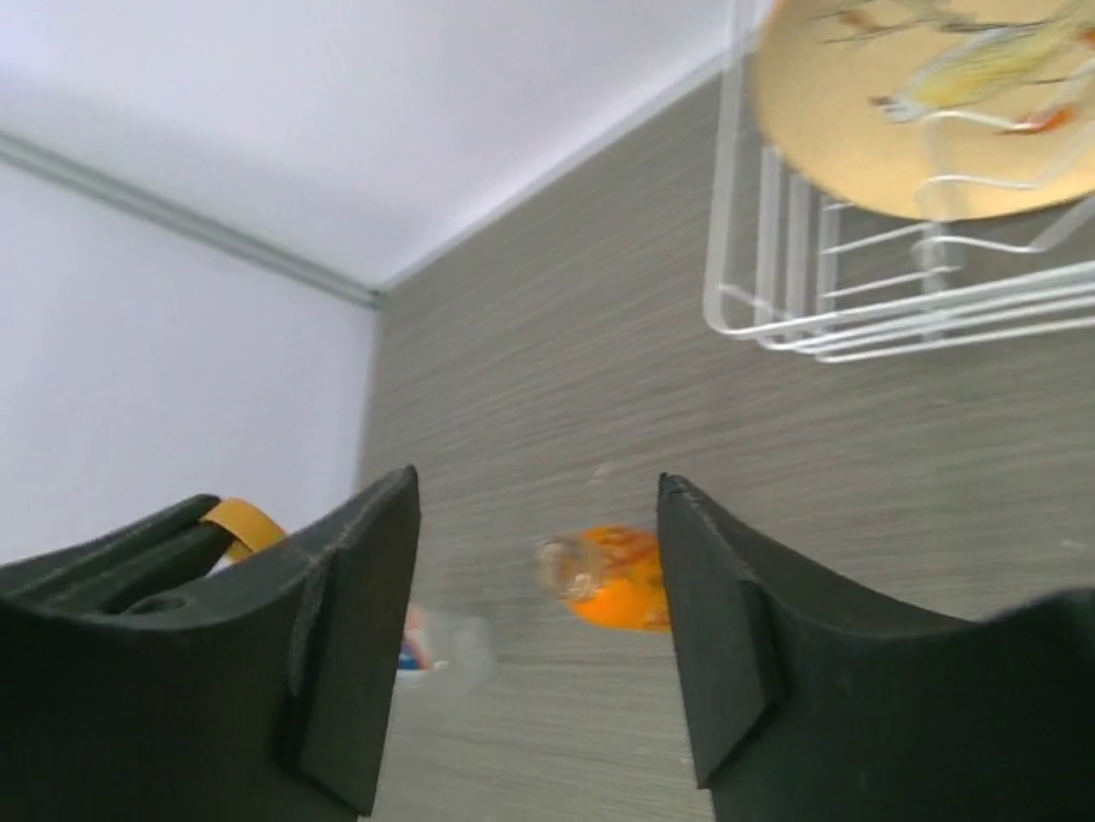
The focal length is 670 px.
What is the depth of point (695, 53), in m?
0.58
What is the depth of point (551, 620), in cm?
54.0
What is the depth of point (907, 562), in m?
0.36
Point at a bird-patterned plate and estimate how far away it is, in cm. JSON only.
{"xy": [852, 76], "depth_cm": 31.1}
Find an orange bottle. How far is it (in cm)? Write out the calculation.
Pixel: (603, 569)
Endpoints: (603, 526), (603, 625)
Span in the image = 625 - 526 = 99 px
True span ~ 5.9 cm
Distance = focal length * true span / span in the image = 670 * 5.9 / 99 = 39.9 cm
